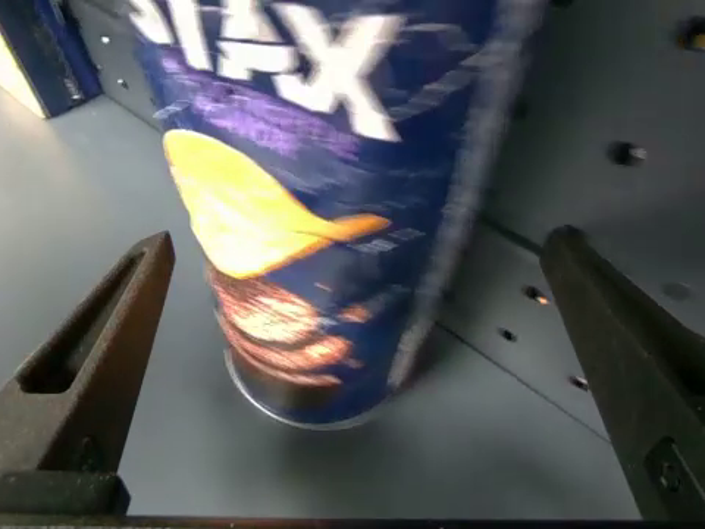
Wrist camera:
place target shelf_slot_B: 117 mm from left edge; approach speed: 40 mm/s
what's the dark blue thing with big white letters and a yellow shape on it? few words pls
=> a canister of Stax chips
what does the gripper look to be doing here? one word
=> grasping
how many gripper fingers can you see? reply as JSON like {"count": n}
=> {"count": 2}
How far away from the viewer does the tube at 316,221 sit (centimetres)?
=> approx. 8.5 cm
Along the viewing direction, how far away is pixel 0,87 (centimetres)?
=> approx. 27.7 cm
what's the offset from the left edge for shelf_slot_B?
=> The offset for shelf_slot_B is 117 mm from the left edge.
